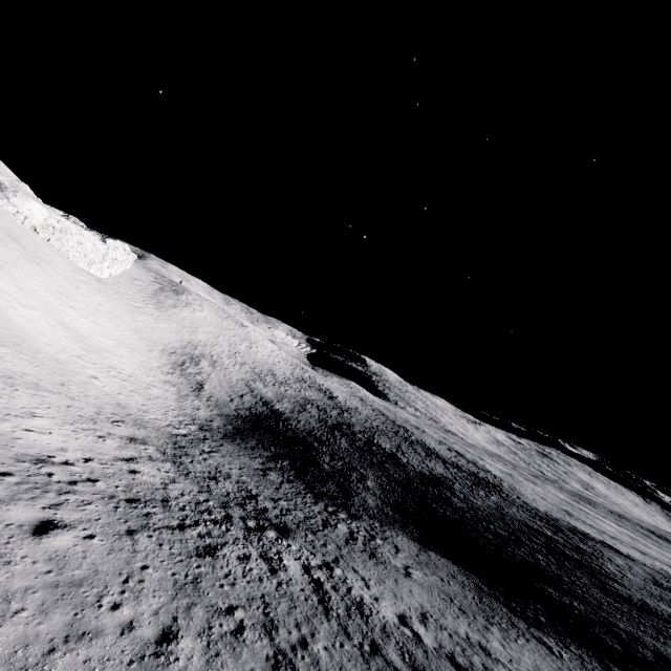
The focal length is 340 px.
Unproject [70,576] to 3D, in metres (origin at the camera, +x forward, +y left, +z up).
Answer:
(9.16, 7.23, -6.57)

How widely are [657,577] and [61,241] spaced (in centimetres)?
10135

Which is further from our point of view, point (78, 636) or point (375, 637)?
point (375, 637)

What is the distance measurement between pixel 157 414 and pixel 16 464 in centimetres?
2819

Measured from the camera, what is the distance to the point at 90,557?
33.9ft

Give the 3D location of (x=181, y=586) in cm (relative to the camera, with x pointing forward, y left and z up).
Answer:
(1112, 509, -832)

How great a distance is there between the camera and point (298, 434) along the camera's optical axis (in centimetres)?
5709

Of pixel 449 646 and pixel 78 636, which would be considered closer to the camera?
pixel 78 636

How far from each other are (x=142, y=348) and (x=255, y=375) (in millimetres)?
25712

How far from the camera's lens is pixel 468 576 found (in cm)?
2664

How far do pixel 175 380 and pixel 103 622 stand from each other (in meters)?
53.2

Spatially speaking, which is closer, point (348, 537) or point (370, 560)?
point (370, 560)

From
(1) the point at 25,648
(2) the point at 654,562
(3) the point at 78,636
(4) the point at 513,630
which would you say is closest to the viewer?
(1) the point at 25,648

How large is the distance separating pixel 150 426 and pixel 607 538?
77677 mm

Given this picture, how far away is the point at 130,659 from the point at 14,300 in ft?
132

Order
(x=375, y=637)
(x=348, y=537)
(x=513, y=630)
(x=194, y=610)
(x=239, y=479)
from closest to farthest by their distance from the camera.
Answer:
(x=194, y=610) → (x=375, y=637) → (x=513, y=630) → (x=348, y=537) → (x=239, y=479)

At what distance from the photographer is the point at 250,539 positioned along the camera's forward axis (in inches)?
714

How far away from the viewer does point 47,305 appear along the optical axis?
3997 cm

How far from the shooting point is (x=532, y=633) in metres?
19.9

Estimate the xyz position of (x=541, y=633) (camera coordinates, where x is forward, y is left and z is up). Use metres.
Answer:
(20.42, -12.54, -18.16)

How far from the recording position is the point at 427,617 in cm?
1727

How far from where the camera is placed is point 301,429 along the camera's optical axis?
6034 centimetres

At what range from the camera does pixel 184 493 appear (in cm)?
2075
